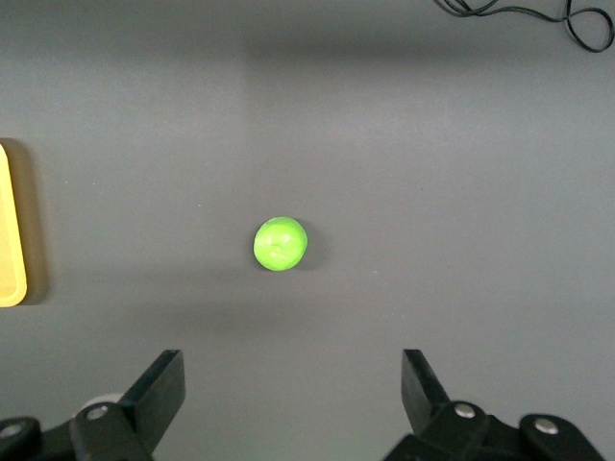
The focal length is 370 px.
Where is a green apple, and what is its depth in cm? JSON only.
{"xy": [281, 245], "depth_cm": 51.1}
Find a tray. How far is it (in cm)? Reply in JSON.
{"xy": [11, 279], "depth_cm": 59.8}
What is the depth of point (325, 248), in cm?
58.0
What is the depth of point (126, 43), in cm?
53.2
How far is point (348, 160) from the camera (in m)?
0.555
